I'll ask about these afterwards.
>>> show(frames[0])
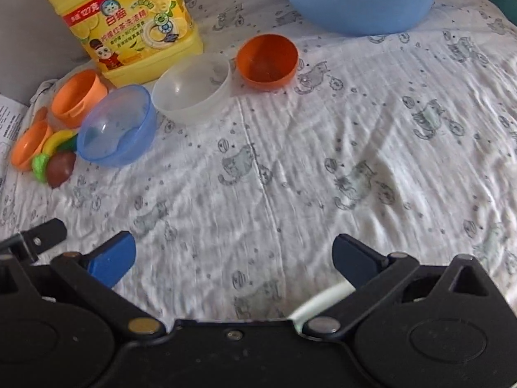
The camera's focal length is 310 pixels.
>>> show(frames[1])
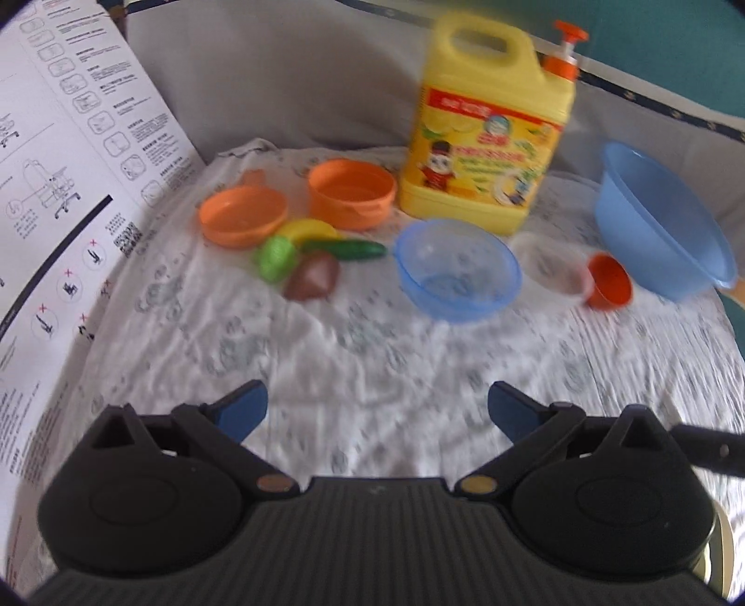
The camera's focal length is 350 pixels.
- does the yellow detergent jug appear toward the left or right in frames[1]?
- right
